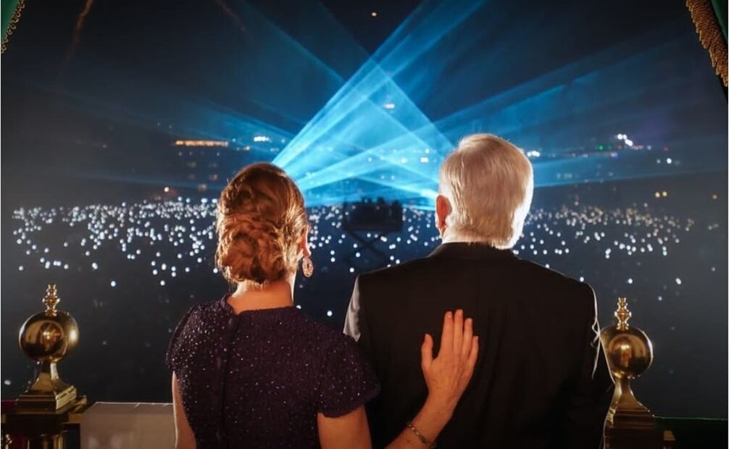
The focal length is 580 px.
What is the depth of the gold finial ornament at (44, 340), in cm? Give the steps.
Endpoints: (51, 284), (46, 411)
Physical span ≈ 27.8 cm
Apparent span = √((51 − 46)² + (411 − 284)²) = 127 px
Distance from the camera = focal length × physical span ÷ apparent span = 580 × 27.8 ÷ 127 = 127.0 cm
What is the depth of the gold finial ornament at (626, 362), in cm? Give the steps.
Endpoints: (623, 297), (631, 417)
Physical span ≈ 23.5 cm
Apparent span = √((631 − 623)² + (417 − 297)²) = 120 px
Distance from the camera = focal length × physical span ÷ apparent span = 580 × 23.5 ÷ 120 = 113.6 cm
